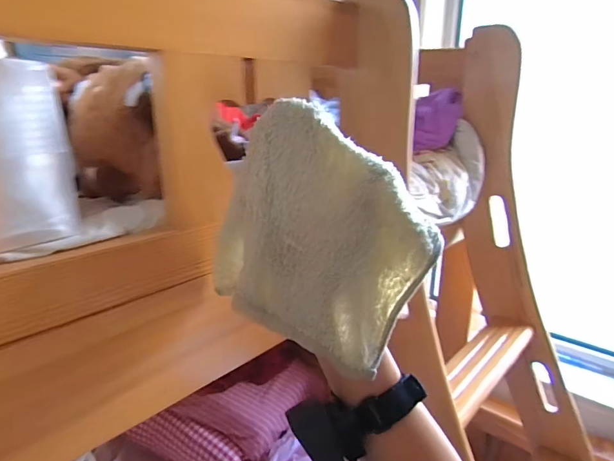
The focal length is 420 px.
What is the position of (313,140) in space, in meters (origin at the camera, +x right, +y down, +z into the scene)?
(0.005, -0.068, 0.320)

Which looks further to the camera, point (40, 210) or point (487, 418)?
point (487, 418)

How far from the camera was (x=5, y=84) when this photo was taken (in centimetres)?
26.5

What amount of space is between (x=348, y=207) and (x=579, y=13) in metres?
0.748

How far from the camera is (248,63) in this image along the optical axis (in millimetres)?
392

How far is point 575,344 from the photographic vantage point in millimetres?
1031

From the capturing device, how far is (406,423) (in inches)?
12.65

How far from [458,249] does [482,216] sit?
0.329ft

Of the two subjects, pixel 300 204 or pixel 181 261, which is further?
pixel 181 261

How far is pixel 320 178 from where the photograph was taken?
1.032ft

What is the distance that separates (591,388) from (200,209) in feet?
3.795

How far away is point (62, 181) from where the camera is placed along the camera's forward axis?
307 millimetres

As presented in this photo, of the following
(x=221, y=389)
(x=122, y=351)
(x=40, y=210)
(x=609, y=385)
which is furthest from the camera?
(x=221, y=389)

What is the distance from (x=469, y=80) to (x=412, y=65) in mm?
398

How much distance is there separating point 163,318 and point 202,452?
0.976 metres

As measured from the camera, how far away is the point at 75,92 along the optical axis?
1.187ft

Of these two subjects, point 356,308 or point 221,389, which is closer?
point 356,308

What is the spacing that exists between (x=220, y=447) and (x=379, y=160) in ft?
3.672

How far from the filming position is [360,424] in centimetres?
32.1

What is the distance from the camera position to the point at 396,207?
0.946ft

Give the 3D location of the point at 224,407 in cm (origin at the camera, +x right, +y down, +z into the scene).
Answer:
(-24.8, 53.3, 122.4)

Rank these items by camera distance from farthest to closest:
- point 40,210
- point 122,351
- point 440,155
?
point 440,155
point 122,351
point 40,210

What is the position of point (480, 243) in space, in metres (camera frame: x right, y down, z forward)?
(0.335, 0.026, 0.826)
